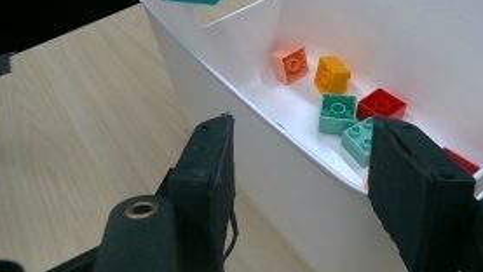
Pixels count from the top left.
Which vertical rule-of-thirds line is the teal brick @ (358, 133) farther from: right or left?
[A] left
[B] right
A
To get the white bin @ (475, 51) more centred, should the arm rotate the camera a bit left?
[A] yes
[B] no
B
